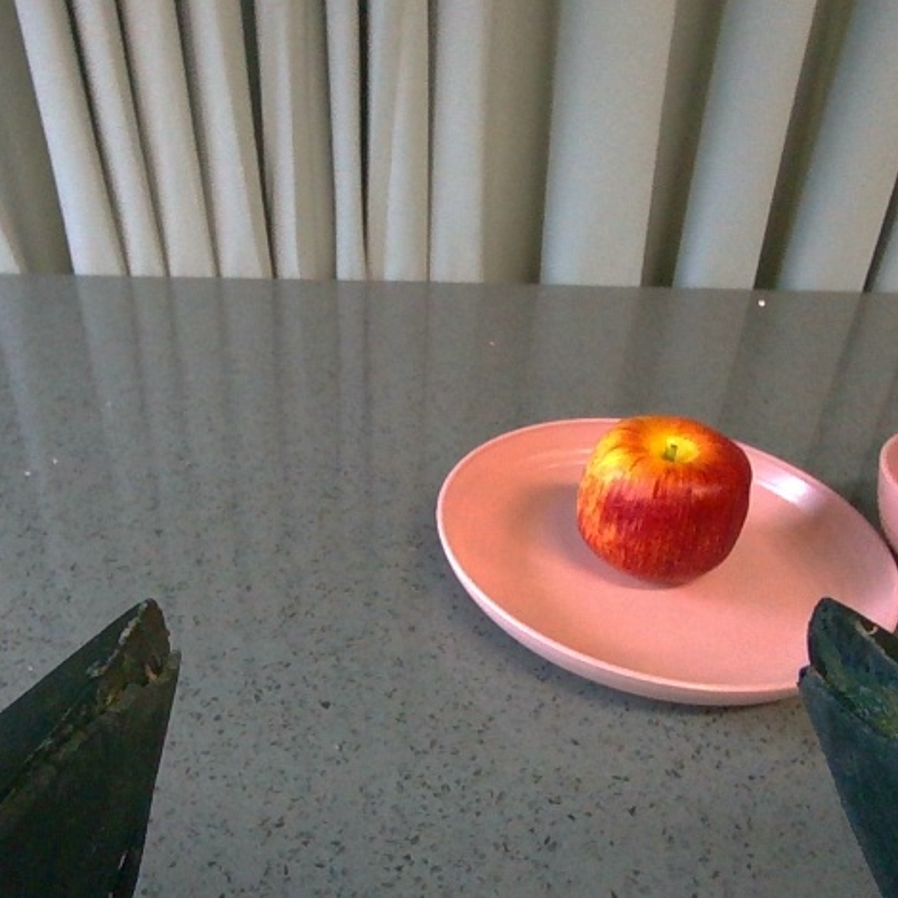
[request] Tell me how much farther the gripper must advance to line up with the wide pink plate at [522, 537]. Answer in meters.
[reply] 0.217 m
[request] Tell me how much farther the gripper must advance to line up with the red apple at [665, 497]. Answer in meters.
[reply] 0.173 m
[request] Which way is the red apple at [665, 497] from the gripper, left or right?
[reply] Right
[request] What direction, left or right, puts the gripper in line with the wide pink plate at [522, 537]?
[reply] Right
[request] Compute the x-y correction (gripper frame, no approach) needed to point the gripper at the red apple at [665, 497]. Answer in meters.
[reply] Right: 0.094 m / down: 0.097 m
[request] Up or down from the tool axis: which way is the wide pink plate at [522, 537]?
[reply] Down
